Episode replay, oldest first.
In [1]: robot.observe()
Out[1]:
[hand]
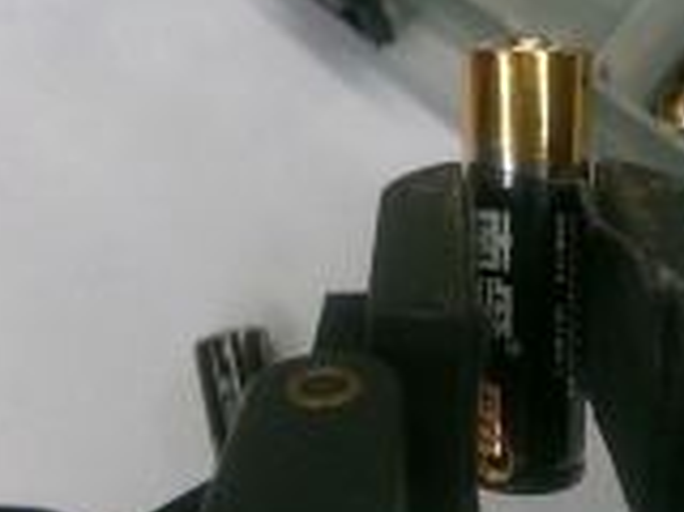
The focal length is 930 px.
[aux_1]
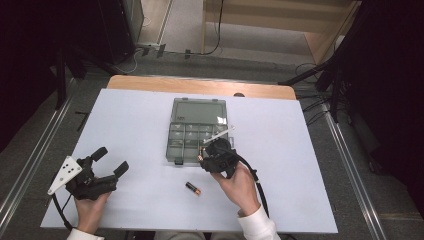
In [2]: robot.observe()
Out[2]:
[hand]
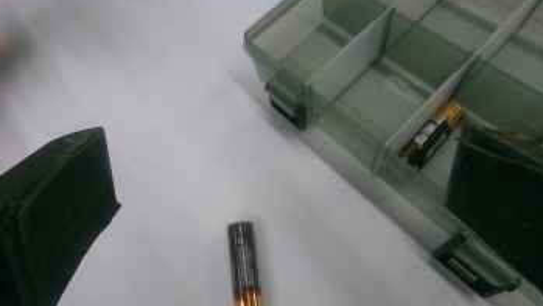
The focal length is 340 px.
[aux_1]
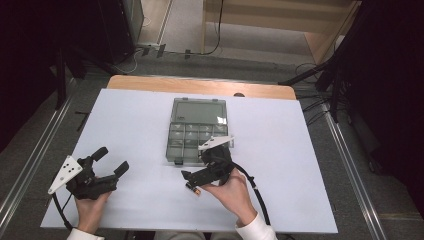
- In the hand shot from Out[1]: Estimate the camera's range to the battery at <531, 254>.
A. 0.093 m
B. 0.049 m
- A
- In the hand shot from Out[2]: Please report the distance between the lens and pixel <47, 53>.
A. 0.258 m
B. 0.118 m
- A
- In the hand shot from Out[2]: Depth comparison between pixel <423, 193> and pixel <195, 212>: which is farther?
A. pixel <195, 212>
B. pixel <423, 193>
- A
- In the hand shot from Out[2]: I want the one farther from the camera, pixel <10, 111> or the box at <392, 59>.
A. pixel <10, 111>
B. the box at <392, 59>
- A
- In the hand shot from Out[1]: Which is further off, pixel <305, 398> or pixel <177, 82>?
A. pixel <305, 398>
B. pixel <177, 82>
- B
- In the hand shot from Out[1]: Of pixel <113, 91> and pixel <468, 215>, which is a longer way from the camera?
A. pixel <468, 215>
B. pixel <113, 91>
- B
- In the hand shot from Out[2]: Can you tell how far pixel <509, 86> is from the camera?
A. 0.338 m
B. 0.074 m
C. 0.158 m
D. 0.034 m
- C
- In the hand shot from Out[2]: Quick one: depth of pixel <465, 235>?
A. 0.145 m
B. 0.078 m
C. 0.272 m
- A
